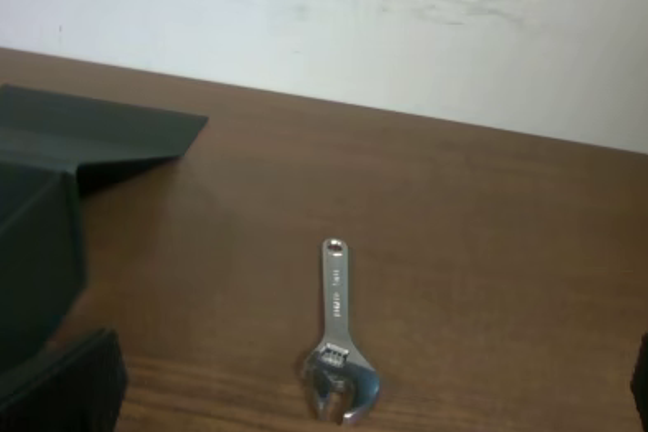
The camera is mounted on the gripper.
To have my jaws aim straight at the wrench, which way in my camera view: up or down?
down

How far must you still advance to be level with the wrench, in millimeters?
144 mm

By how much, and which way, is the wrench off to the side of the gripper, in millimeters?
left: 23 mm

